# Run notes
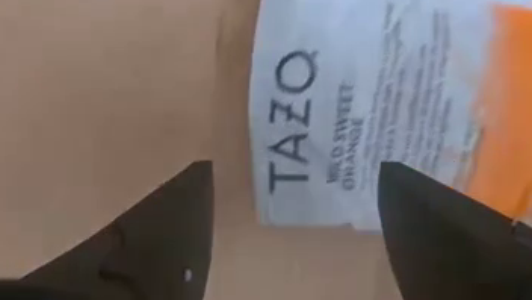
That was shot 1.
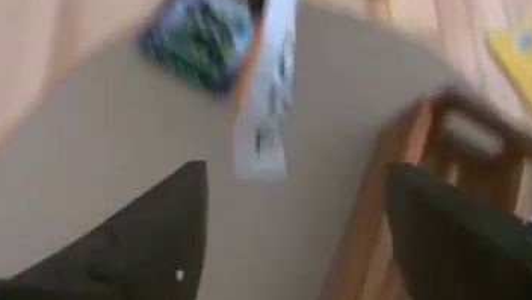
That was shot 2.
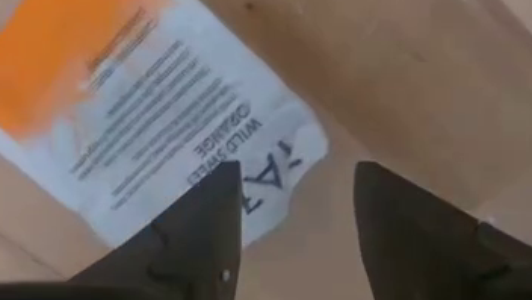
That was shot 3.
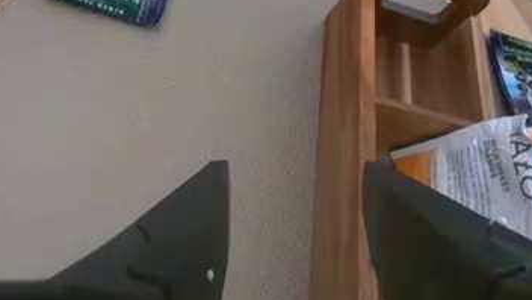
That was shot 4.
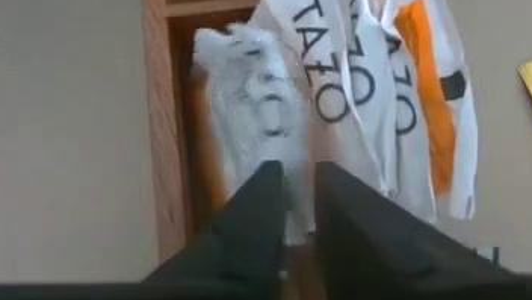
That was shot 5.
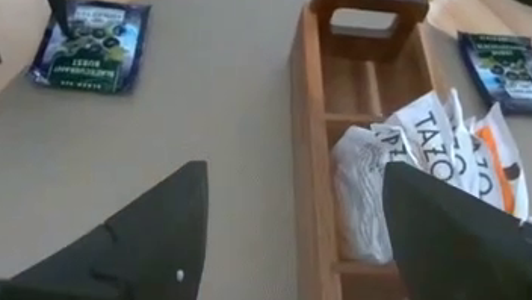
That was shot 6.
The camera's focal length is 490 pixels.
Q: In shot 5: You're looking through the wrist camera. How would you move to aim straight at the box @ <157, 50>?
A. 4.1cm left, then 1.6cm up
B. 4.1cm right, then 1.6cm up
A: A. 4.1cm left, then 1.6cm up
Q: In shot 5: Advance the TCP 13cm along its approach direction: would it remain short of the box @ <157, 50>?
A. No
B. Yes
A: A. No
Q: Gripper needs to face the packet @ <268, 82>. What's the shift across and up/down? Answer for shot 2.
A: 0.8cm left, then 1.9cm up
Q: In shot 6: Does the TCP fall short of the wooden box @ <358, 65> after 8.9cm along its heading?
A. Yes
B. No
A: A. Yes
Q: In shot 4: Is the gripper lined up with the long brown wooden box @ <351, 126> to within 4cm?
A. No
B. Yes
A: A. No
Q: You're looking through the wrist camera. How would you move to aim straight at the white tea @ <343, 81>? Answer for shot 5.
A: 1.0cm right, then 1.8cm up
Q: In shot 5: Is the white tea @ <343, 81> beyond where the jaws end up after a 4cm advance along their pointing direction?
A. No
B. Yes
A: A. No
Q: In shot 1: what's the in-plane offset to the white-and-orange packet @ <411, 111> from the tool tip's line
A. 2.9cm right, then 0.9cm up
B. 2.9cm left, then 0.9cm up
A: A. 2.9cm right, then 0.9cm up
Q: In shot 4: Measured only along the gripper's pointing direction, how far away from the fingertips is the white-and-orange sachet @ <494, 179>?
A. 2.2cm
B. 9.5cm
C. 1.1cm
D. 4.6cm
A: B. 9.5cm
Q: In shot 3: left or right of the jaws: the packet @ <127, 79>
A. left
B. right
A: A. left
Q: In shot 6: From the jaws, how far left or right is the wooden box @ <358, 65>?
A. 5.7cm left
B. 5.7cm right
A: B. 5.7cm right
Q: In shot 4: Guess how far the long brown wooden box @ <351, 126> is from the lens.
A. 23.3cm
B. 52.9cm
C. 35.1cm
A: A. 23.3cm
